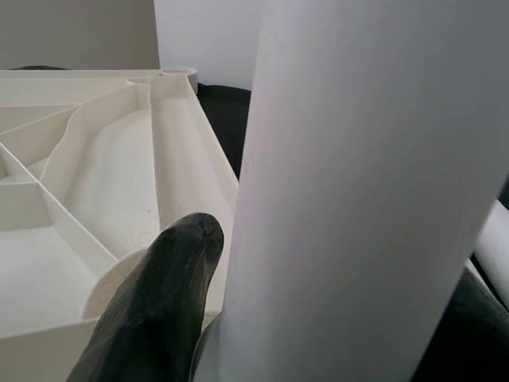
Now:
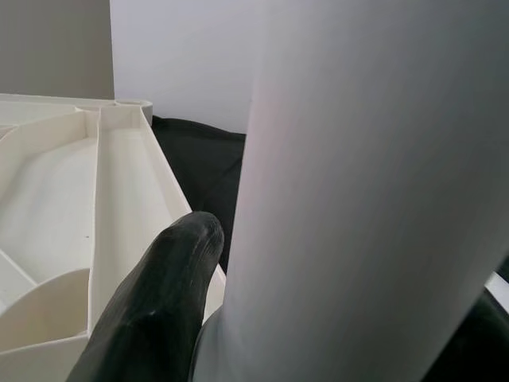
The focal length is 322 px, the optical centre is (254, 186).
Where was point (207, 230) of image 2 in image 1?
on the gripper
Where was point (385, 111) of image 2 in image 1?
[400, 209]
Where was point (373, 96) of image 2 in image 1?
[389, 195]
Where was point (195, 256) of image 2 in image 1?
on the gripper
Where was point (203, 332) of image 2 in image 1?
on the gripper
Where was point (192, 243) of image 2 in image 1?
on the gripper
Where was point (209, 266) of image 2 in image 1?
on the gripper
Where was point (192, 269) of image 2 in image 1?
on the gripper
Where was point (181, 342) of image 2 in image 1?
on the gripper
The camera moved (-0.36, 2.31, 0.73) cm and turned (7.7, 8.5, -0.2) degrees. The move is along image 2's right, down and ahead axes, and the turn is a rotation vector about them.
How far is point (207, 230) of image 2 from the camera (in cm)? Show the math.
Same point in image 1: it moves with the camera, so can't triangulate
Depth ≈ 7.9 cm
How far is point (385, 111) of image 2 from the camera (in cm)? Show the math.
Same point in image 1: (400, 209)
Lens distortion: small
With the camera's turn undone = (400, 209) rotated by (-7.7, -8.5, 0.2) degrees = (348, 251)
Parallax in y = 251 − 111 = 140 px
Pixels from centre = 251 − 186 = 65 px
Depth = (focal length × move down − pixels from centre × move ahead) / parallax = (322 × 2.31 − 65 × 0.73) / 140 = (743.82 − 47.45) / 140 = 696.37 / 140 = 5.0 cm
